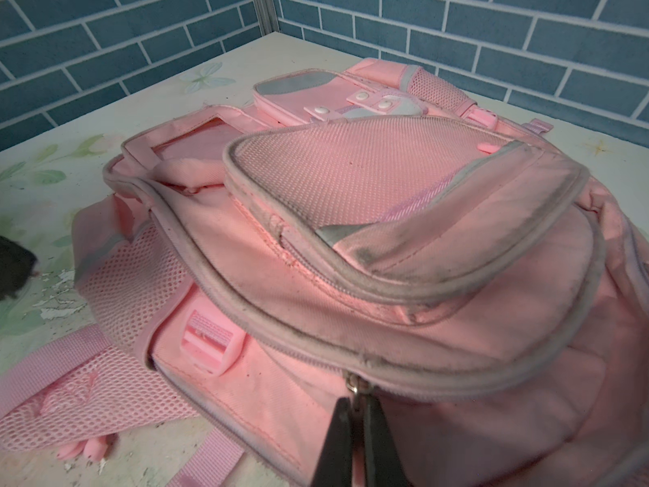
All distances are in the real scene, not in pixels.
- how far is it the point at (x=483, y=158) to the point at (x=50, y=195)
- 0.482 m
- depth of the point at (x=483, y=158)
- 0.163 m
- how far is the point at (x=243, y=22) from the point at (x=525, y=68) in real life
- 0.596 m
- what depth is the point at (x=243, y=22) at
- 0.663 m
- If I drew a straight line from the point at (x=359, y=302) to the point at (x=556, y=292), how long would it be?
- 0.099 m
